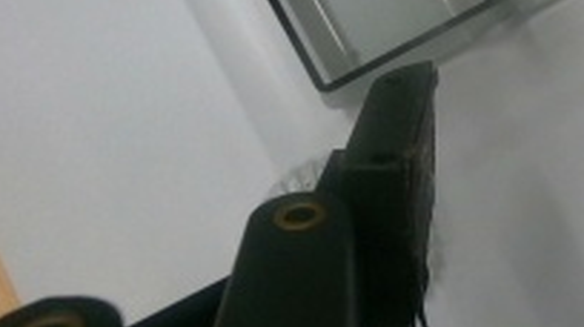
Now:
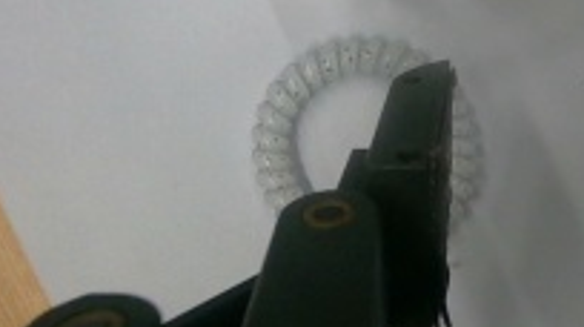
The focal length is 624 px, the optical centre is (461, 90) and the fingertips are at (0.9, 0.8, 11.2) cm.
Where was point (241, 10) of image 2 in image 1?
[234, 143]
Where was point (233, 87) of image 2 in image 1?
[228, 206]
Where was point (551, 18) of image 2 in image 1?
[487, 126]
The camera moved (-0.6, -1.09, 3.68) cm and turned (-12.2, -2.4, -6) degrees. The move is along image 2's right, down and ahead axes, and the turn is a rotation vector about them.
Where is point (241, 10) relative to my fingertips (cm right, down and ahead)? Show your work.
In image 1: (234, 143)
Lens distortion: small
Without the rotation = (234, 143) rotated by (12.2, 2.4, 6) degrees = (264, -13)
Disparity in x = 264 − 241 = 23 px
Pixels from centre = 264 − 461 = -197 px
Depth = (focal length × move right − pixels from centre × move ahead) ÷ disparity = (624 × (-0.6) − (-197) × 3.68) ÷ 23 = (-374.4 − (-724.96)) ÷ 23 = 350.56 ÷ 23 = 15.2 cm
Right of the camera = (x − centre x) × depth ÷ focal length = (241 − 461) × 15.2 ÷ 624 = -5.4 cm
Down from the camera = (y − centre y) × depth ÷ focal length = (10 − 90) × 15.2 ÷ 624 = -1.9 cm
From the fingertips = (right, down, depth) − fingertips = (-5.4, -1.9, 15.2) − (0.9, 0.8, 11.2) = (-6.3, -2.7, 4.0) cm
Would the fingertips close on that exact spot? no
